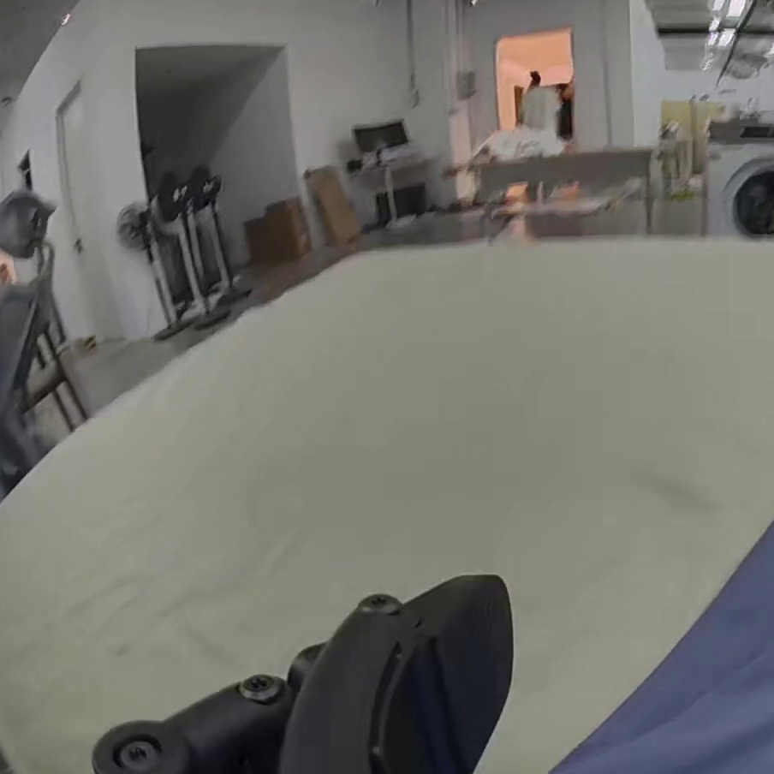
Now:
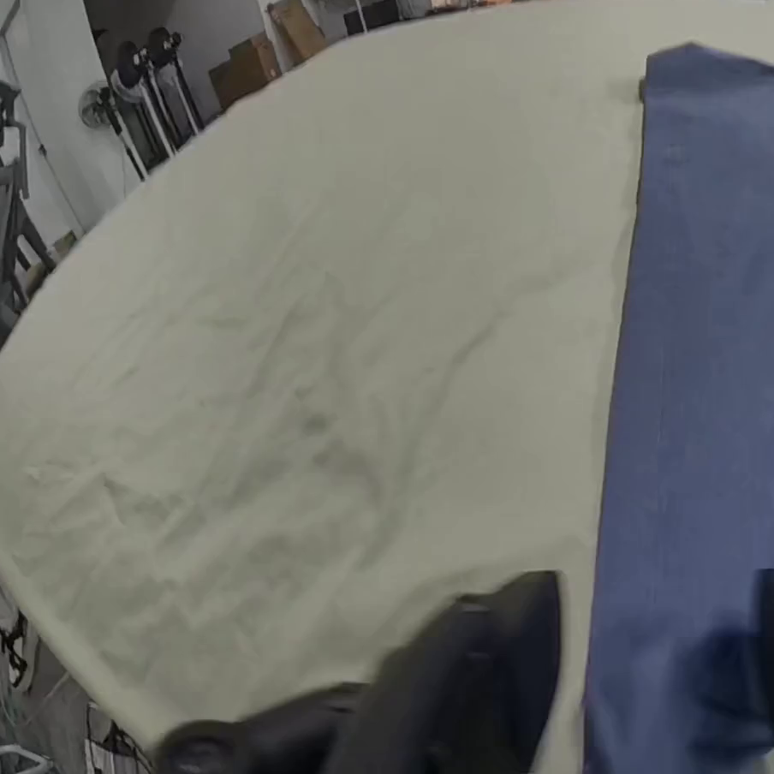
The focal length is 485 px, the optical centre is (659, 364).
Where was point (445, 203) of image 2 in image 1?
[410, 571]
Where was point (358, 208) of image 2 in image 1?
[333, 548]
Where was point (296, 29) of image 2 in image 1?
[329, 201]
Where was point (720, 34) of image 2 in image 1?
[704, 311]
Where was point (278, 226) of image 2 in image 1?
[261, 539]
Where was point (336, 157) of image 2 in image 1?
[320, 458]
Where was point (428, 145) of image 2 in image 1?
[403, 473]
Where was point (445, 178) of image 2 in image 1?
[413, 533]
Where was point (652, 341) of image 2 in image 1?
out of view
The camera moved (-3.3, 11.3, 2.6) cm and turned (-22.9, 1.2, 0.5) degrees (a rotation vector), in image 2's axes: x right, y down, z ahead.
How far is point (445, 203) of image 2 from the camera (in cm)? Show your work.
In image 1: (410, 571)
Lens distortion: too large to triangulate
Depth: about 25.4 cm
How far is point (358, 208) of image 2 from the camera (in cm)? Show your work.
In image 1: (333, 548)
Lens distortion: too large to triangulate
Depth: about 25.9 cm
